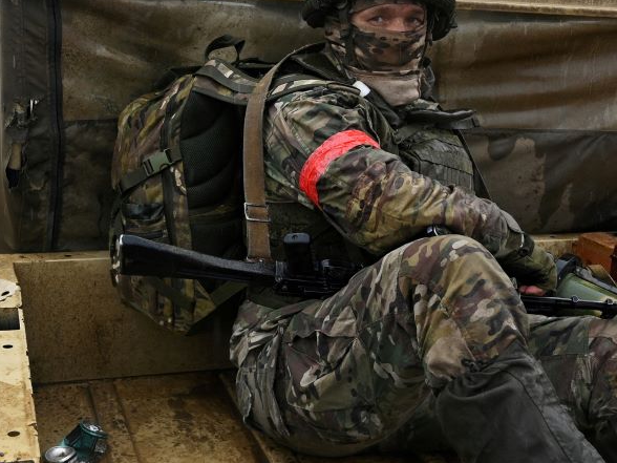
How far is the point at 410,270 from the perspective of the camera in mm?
2283

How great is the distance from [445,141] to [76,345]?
4.35 feet

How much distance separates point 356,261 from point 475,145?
1.01 m

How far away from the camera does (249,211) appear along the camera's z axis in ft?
8.94

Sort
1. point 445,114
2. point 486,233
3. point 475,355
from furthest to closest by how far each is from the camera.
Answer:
point 445,114, point 486,233, point 475,355

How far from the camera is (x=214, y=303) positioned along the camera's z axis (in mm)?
2930

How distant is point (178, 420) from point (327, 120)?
1031 millimetres

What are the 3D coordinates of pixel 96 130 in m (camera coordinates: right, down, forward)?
(-0.68, -0.33, 3.24)

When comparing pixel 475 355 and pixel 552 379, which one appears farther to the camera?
pixel 552 379

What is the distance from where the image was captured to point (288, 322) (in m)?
2.71

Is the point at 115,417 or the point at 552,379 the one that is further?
the point at 115,417

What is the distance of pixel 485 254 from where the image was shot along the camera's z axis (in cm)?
224

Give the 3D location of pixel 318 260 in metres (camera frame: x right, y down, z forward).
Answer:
(0.03, 0.08, 2.77)

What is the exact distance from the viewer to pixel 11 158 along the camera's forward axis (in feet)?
10.3

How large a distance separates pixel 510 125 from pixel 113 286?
5.14ft

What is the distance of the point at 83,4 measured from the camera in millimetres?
3082

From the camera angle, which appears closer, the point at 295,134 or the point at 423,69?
the point at 295,134

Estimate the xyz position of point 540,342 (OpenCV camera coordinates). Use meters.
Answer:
(0.62, 0.30, 2.66)

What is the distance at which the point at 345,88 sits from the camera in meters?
2.76

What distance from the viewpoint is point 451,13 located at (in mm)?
3057

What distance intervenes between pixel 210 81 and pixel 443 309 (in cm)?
106

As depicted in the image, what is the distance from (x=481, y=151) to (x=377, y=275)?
141 centimetres

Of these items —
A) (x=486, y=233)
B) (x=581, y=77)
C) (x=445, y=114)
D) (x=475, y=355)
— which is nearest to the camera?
(x=475, y=355)
